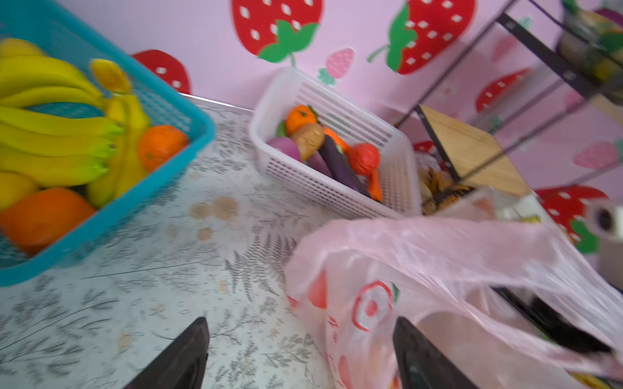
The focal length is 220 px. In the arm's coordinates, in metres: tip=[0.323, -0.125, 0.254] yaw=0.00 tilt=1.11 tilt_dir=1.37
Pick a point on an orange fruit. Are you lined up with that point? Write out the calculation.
Orange fruit: pixel (163, 141)
Spot straight below the gripper: (227, 354)
Offset right in the picture ≈ -0.138 m
Offset up in the picture ≈ 0.226 m
Picture right, in the arm's axes = (cos(yaw), sin(yaw)) = (cos(0.00), sin(0.00)) = (1.000, 0.000)
Picture up, in the arm's axes = (-sin(yaw), cos(yaw)) = (0.000, 1.000)
Move = offset right * picture right + offset up * picture up = -0.138 * (1.000, 0.000) + 0.226 * (0.000, 1.000) = (-0.138, 0.226) m
Goal = tip + move = (0.323, -0.125) + (-0.138, 0.226) = (0.185, 0.101) m
Length of the move = sqrt((-0.138)^2 + 0.226^2) = 0.265 m
Lined up (within 0.02 m)? 0.265 >= 0.02, so no
